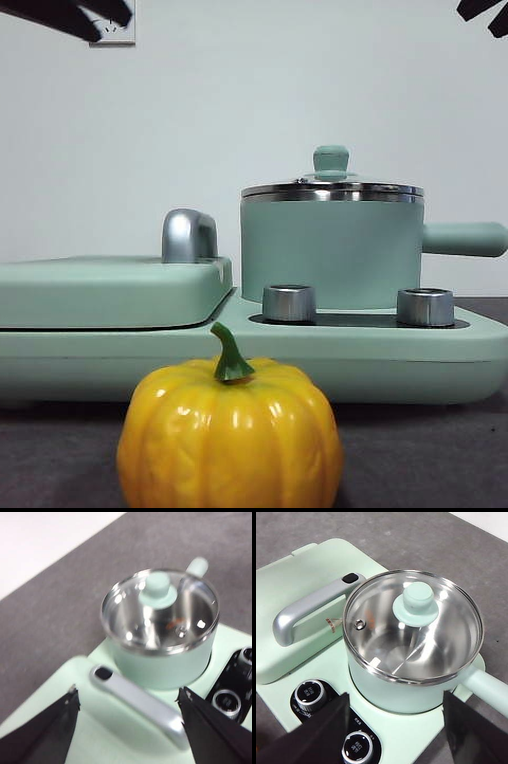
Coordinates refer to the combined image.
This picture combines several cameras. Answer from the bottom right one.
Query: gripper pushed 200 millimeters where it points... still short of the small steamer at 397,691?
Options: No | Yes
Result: No
